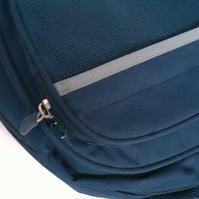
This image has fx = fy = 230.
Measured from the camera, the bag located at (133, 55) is 163 mm away.
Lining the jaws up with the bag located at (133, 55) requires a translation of 31 mm right and 35 mm up.
